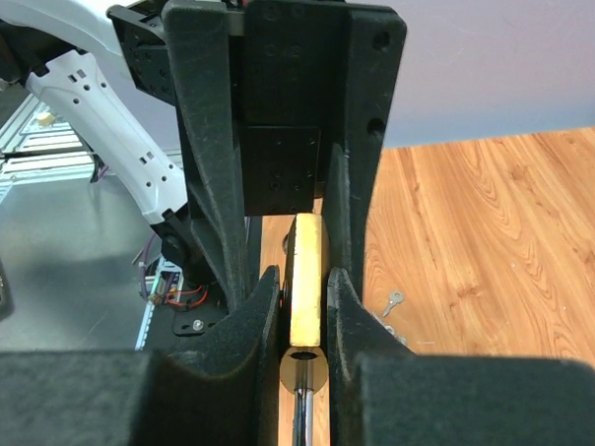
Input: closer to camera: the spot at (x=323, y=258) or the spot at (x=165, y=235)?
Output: the spot at (x=323, y=258)
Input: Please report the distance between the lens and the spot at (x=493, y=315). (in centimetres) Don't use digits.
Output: fifty-two centimetres
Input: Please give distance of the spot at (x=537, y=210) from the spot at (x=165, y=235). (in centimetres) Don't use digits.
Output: fifty-four centimetres
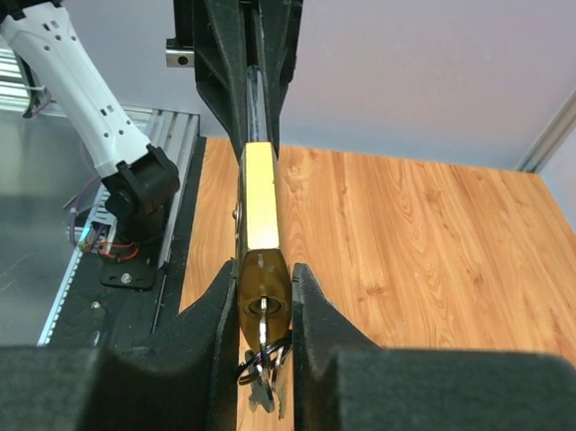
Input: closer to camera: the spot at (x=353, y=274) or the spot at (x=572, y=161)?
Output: the spot at (x=353, y=274)
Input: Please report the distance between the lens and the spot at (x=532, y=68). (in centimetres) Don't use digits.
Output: seventy-eight centimetres
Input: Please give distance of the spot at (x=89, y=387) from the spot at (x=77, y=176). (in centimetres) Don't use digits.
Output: seventy-four centimetres
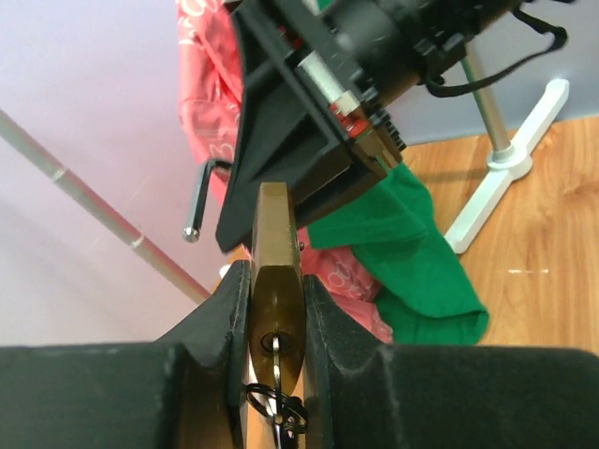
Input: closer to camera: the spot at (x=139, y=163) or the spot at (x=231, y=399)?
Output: the spot at (x=231, y=399)
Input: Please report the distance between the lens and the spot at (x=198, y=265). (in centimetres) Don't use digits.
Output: seventy-seven centimetres
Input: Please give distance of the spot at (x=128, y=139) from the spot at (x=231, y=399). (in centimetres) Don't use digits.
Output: sixty-nine centimetres
